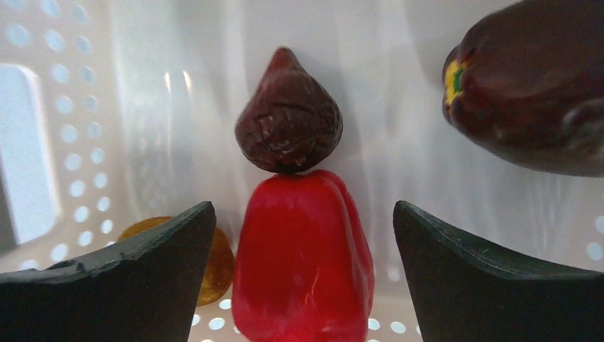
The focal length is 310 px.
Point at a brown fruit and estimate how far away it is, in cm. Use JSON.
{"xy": [288, 126], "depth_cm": 12.9}
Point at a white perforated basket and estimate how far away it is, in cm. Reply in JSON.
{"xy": [131, 74], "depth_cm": 17.9}
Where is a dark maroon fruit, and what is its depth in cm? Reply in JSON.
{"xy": [523, 73], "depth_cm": 10.6}
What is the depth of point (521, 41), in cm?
10.6
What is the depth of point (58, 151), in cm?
15.0
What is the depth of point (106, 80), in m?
0.174
